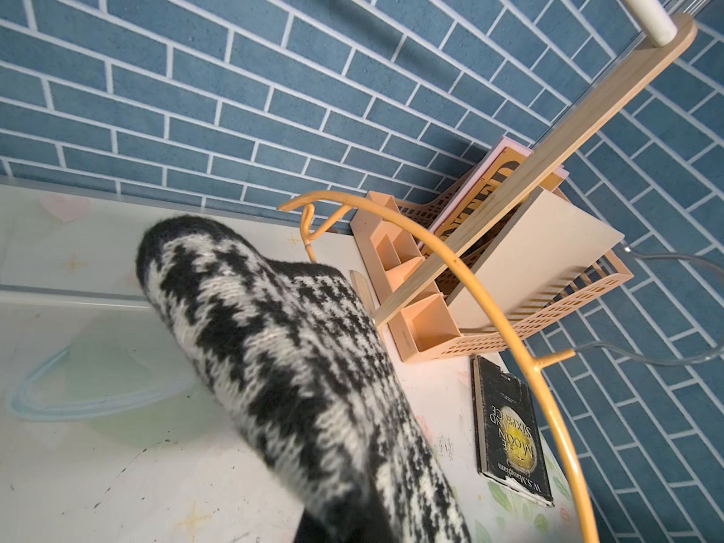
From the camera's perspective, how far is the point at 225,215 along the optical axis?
1.763 feet

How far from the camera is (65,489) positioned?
0.251 meters

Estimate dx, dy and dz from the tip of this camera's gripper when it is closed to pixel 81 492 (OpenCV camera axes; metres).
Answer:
(-0.257, 0.137, 0.163)

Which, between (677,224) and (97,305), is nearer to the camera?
(97,305)

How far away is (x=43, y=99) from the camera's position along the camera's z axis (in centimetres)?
35.5

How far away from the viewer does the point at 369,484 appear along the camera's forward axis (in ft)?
0.237

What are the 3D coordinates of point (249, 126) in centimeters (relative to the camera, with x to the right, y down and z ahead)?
(-17.2, -20.4, 46.3)

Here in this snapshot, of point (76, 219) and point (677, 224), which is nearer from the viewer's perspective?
point (76, 219)

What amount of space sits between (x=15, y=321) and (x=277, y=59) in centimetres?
41.8

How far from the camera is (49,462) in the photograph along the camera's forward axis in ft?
0.837

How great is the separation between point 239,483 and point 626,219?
75.6cm

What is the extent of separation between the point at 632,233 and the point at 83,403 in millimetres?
865

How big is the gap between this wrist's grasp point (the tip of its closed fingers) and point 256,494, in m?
0.317

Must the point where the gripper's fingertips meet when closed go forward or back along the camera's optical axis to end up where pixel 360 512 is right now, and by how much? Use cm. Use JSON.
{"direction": "back", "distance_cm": 2.6}

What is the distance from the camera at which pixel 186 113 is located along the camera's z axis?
41.9 cm

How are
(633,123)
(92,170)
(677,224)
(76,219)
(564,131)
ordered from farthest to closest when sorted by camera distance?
(633,123)
(677,224)
(92,170)
(76,219)
(564,131)

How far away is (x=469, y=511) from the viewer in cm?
45.7

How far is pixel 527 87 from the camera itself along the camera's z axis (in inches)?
22.98

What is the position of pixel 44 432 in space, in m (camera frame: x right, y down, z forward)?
(-0.308, 0.146, 0.265)

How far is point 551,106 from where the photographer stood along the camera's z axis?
2.094 ft

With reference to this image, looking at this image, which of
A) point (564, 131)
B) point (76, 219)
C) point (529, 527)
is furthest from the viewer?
point (529, 527)

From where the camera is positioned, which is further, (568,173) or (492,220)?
(568,173)

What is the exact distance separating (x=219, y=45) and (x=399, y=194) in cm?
42.2

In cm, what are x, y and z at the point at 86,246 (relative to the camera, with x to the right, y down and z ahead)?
(-36.7, -3.2, 38.3)

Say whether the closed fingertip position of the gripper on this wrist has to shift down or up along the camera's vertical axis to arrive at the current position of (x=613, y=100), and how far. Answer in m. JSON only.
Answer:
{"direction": "up", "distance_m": 0.184}

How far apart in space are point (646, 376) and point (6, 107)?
40.32 inches

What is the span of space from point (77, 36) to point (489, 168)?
565 mm
